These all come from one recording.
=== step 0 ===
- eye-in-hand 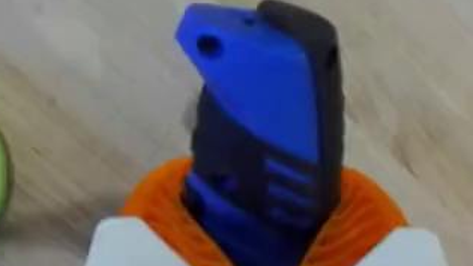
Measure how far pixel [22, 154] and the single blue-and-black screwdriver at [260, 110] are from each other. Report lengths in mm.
159 millimeters

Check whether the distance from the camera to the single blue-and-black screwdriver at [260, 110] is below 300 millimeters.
yes

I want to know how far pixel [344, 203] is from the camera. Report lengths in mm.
148 millimeters

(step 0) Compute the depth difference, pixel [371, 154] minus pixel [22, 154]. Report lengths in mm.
48 millimeters

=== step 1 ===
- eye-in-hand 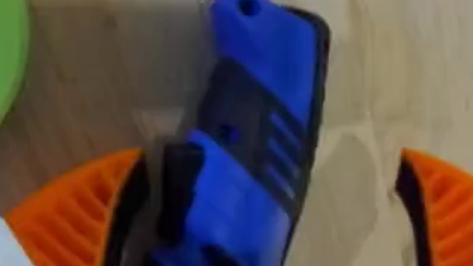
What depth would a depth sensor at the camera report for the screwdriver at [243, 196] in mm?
184 millimeters

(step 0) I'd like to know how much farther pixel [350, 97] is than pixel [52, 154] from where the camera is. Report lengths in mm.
44 millimeters

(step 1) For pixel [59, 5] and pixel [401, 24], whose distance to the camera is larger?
pixel [401, 24]

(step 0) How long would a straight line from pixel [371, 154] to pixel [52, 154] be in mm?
170 millimeters

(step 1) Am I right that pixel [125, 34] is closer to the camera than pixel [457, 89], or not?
yes

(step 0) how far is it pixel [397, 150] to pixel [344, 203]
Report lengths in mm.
177 millimeters

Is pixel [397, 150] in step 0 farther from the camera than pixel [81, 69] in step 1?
yes

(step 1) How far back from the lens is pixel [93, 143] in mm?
202 millimeters

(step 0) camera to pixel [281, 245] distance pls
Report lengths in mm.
158 millimeters

